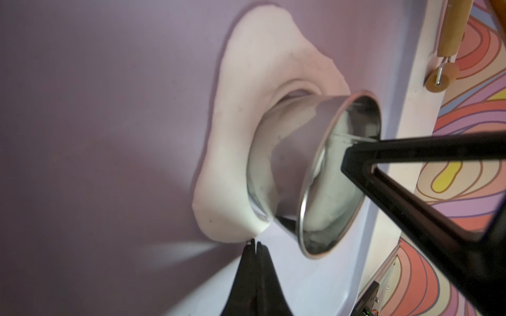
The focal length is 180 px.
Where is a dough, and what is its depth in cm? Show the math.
Position in the image: (229, 153)
Endpoints: (195, 216), (305, 38)
Size in pixels = √((305 − 195)² + (216 − 38)²) = 209 px
Physical size ≈ 9.2 cm
Depth = focal length × physical size / size in pixels = 180 × 9.2 / 209 = 7.9 cm
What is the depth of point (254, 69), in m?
0.071
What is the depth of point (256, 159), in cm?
8.3
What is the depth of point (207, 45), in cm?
5.9
